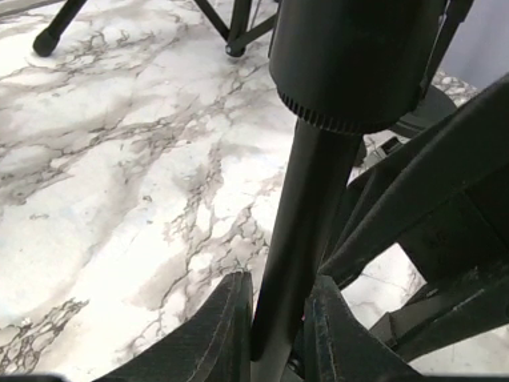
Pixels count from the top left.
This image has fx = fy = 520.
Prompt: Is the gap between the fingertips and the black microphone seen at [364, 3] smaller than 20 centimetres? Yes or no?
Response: Yes.

